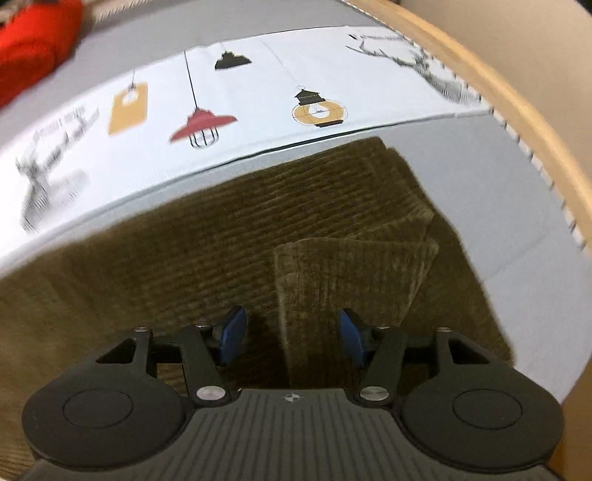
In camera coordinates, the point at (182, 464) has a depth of 3.5 cm.
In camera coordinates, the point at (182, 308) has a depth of 18.7 cm.
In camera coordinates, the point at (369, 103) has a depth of 31.0 cm.
